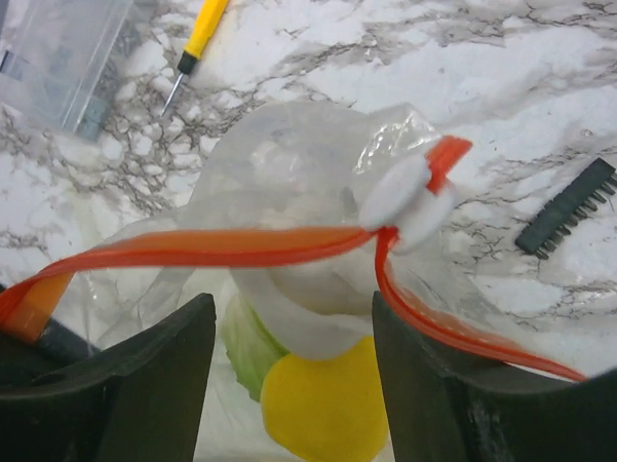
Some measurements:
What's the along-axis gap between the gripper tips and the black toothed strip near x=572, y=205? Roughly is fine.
11 centimetres
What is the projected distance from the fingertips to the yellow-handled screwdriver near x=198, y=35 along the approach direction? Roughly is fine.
33 centimetres
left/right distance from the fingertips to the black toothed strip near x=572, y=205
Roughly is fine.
19 centimetres to the right
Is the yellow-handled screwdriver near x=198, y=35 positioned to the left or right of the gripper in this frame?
Left
